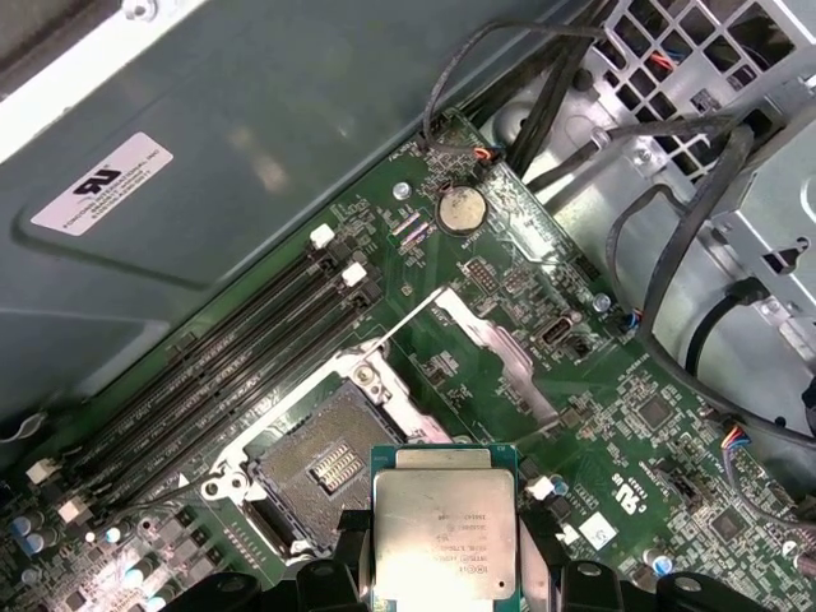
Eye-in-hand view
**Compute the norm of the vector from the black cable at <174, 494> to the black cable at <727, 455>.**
About 22.4 centimeters.

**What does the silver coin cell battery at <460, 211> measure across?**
About 2.1 centimeters.

